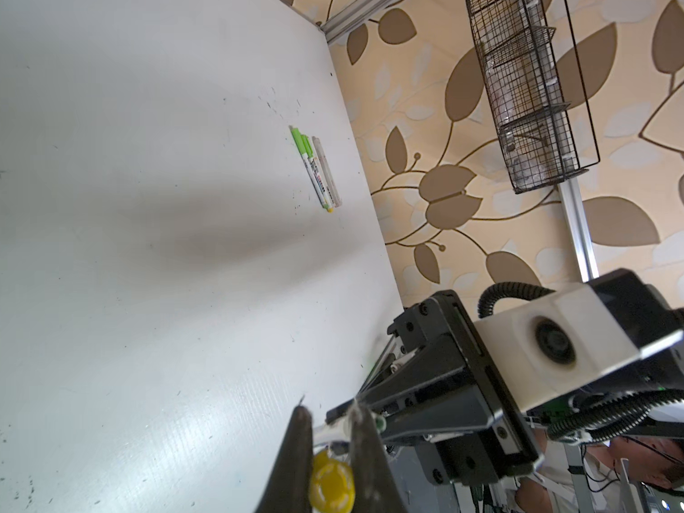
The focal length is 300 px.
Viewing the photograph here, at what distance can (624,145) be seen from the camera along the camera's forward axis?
59.9 centimetres

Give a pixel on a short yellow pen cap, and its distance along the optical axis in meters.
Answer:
[331, 485], 0.078 meters

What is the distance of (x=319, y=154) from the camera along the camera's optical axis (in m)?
0.59

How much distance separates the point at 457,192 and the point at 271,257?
535 mm

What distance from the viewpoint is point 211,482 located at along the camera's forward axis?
0.29m

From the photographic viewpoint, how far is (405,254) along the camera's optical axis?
85.0 centimetres

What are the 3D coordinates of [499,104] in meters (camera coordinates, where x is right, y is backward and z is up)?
(0.301, -0.584, 0.273)

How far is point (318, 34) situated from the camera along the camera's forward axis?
705 mm

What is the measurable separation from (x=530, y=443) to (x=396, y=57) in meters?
0.81

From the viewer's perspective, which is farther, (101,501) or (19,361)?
(101,501)

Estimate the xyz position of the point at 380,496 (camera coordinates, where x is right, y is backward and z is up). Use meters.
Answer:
(0.008, -0.062, -0.045)

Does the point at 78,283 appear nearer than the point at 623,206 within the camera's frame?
Yes

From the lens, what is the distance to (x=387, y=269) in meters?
0.77

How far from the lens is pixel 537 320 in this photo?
0.435 feet

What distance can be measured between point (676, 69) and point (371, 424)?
32.42 inches

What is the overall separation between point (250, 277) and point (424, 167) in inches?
22.32

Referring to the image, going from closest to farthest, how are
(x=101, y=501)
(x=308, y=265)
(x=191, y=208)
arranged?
(x=101, y=501), (x=191, y=208), (x=308, y=265)

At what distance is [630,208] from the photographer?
0.62 m
